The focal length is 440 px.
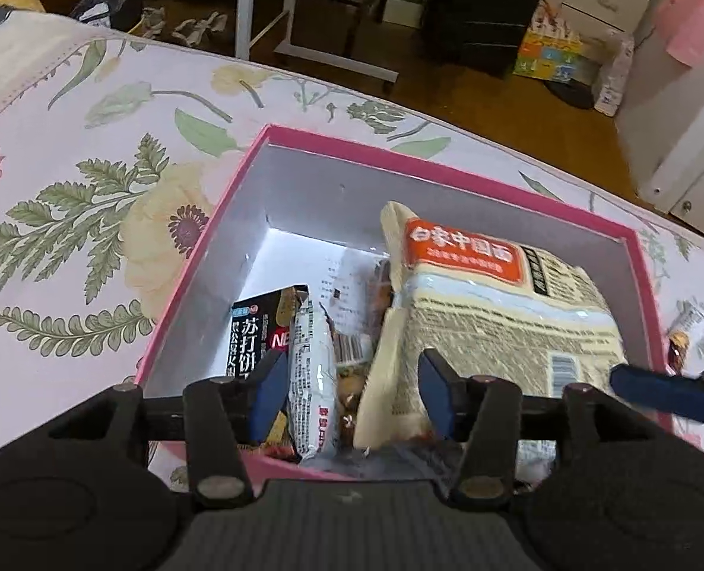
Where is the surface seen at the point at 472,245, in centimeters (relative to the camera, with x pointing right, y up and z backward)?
(7.2, 2.4, -25.8)

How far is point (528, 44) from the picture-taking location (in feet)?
4.524

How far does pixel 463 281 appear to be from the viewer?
23.7 cm

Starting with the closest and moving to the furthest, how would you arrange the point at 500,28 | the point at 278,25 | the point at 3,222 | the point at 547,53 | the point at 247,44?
1. the point at 3,222
2. the point at 247,44
3. the point at 278,25
4. the point at 500,28
5. the point at 547,53

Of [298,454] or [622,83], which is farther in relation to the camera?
[622,83]

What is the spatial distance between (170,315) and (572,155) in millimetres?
1422

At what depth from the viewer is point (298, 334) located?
0.236 metres

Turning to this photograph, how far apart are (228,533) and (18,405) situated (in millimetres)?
297

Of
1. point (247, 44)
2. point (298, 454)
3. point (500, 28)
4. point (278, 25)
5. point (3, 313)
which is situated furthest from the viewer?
point (500, 28)

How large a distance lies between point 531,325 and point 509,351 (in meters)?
0.024

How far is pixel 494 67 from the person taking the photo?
1418 mm

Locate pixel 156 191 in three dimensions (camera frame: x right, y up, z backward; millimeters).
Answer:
(-177, 84, -368)

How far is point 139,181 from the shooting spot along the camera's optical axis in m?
0.370

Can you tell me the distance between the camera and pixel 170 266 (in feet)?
1.087

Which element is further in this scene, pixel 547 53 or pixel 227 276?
pixel 547 53

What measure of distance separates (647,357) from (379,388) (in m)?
0.187

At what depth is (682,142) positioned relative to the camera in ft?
3.362

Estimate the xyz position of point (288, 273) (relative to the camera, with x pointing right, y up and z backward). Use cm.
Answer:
(-5.0, 0.9, -34.8)

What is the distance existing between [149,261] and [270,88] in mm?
265

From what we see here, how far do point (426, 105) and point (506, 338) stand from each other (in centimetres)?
118.9

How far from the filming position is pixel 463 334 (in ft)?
0.720

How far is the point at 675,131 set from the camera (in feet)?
3.465

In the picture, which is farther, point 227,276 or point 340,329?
point 340,329
